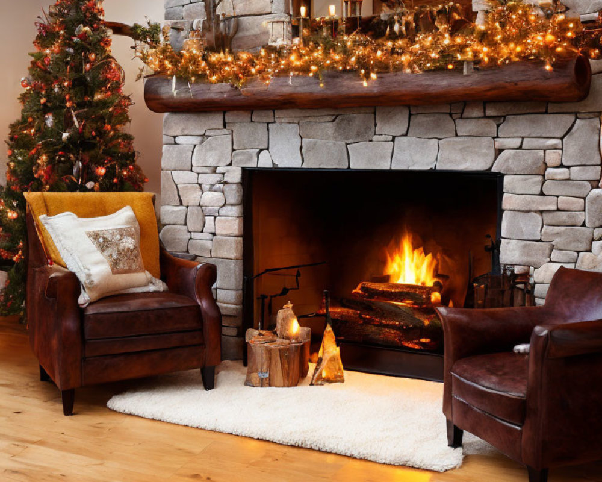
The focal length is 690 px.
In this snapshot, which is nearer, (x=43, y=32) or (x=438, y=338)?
(x=438, y=338)

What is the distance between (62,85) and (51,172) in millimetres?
561

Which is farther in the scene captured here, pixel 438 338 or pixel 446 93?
pixel 438 338

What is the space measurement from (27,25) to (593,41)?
403 cm

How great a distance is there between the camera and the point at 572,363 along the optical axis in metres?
2.28

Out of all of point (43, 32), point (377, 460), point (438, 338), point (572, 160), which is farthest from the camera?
point (43, 32)

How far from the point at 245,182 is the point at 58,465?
1.87m

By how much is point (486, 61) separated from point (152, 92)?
1.85 metres

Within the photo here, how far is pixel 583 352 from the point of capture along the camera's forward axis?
89.7 inches

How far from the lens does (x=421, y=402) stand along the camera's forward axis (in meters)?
3.21

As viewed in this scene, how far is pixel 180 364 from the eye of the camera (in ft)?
11.0

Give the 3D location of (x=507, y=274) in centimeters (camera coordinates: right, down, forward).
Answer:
(98, 16, 328)

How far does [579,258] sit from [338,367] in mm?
1282

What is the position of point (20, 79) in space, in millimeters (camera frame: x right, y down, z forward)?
(-2068, -1188, 5121)

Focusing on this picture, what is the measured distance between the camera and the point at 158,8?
4898mm

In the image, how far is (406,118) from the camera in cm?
348

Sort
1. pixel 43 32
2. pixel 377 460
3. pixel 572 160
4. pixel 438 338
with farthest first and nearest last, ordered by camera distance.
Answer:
pixel 43 32 → pixel 438 338 → pixel 572 160 → pixel 377 460

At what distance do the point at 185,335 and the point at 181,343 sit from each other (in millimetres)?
41

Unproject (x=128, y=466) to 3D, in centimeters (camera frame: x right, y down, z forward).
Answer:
(-64, 84, 258)

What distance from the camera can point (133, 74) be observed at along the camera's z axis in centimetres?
505

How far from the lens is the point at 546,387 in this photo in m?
2.25

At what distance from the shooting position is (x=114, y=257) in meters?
3.37

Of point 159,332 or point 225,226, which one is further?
point 225,226
